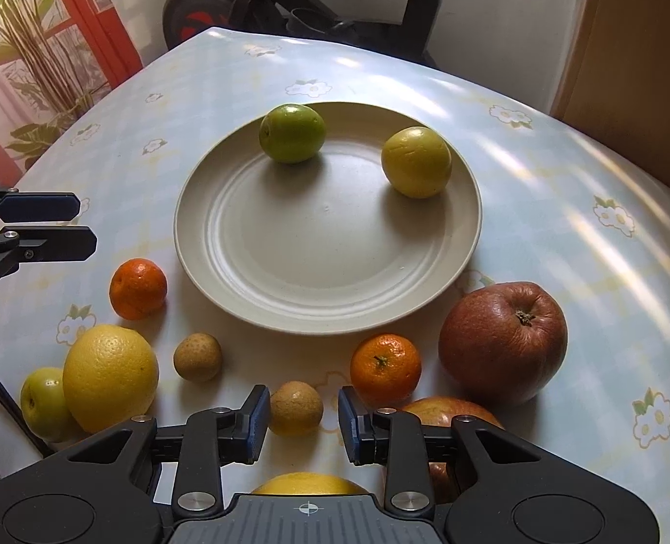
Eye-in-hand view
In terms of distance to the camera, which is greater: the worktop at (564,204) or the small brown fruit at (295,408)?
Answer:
worktop
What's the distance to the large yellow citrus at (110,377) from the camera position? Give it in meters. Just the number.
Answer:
0.148
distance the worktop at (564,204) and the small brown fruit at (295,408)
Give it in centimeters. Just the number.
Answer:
25.3
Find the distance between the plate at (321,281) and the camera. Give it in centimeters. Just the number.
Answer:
21.8
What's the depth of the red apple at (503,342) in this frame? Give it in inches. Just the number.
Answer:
5.5
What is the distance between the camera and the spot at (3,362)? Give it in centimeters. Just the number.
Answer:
20.5
